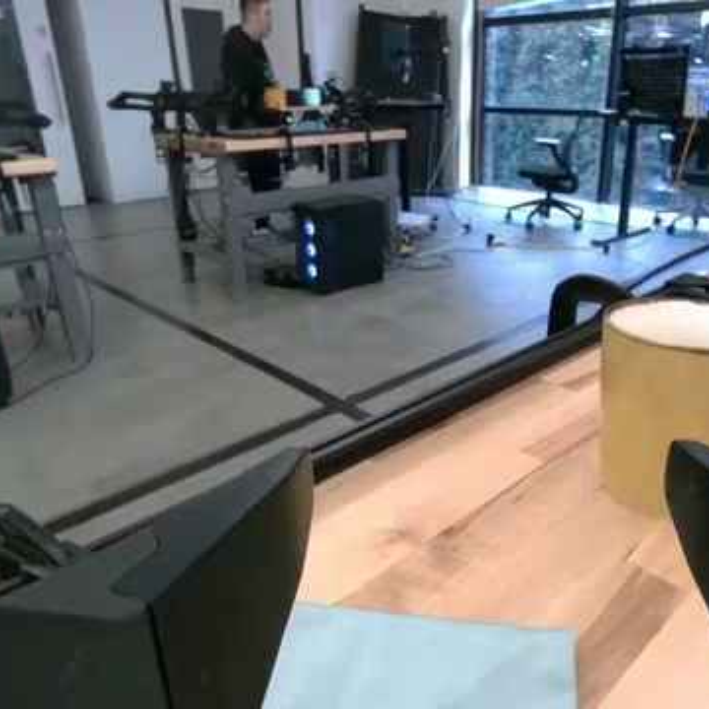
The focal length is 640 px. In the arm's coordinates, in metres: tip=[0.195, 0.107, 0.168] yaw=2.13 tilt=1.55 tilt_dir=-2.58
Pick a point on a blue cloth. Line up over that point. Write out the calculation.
Blue cloth: pixel (367, 658)
Going straight down, the gripper lands: below the image
Gap right in the image ≈ -0.033 m
Gap up in the image ≈ 0.129 m
Image right, in the arm's axes = (cos(yaw), sin(yaw)) = (cos(2.13), sin(2.13)) = (-0.531, 0.848)
Image up, in the arm's axes = (-sin(yaw), cos(yaw)) = (-0.848, -0.531)
Move = gap right × image right + gap up × image up = -0.033 × (-0.531, 0.848) + 0.129 × (-0.848, -0.531) = (-0.092, -0.096) m
Goal = tip + move = (0.195, 0.107) + (-0.092, -0.096) = (0.103, 0.011) m
Length of the move = √((-0.092)² + (-0.096)²) = 0.133 m
Lined up before the move (within 0.02 m)? 0.133 ≥ 0.02, so no
